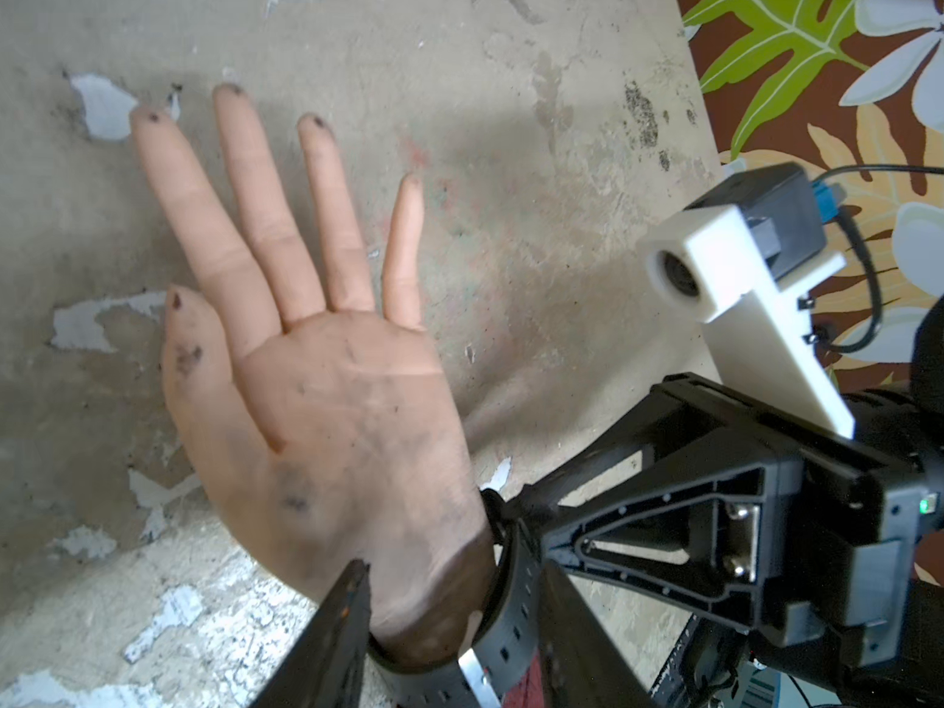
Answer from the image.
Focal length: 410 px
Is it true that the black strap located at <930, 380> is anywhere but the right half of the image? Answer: No.
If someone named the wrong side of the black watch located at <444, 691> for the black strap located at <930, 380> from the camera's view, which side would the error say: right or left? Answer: Left.
